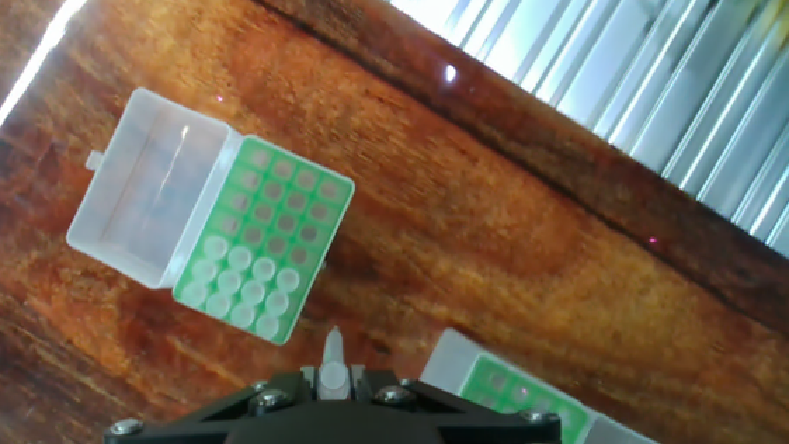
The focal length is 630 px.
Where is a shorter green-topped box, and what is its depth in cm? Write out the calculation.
Position in the image: (209, 215)
Edges: (171, 286), (239, 135)
Apparent size = √((239 − 171)² + (286 − 135)²) = 166 px
Real size ≈ 11.8 cm
Distance from the camera = focal length × real size / apparent size = 630 × 11.8 / 166 = 44.8 cm
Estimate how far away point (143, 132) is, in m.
0.498
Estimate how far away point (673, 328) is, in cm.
59.1
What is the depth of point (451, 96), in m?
0.583
